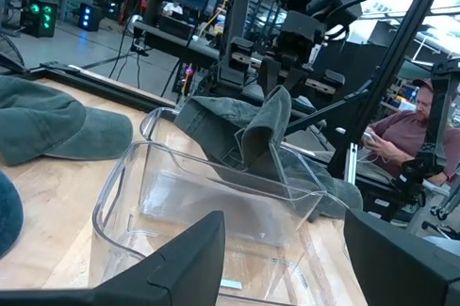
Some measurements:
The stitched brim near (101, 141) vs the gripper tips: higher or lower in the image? The stitched brim near (101, 141) is higher in the image.
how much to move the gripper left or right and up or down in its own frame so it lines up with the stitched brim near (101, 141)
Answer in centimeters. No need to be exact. It's 24 centimeters to the left and 6 centimeters down in the gripper's frame.
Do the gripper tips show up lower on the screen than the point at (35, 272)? No.
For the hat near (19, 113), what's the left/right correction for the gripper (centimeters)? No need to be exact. My estimate is 30 centimeters to the left.
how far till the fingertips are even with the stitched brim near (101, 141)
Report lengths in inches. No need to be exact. 14 inches forward.
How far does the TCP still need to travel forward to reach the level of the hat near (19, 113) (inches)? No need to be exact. Around 11 inches forward.
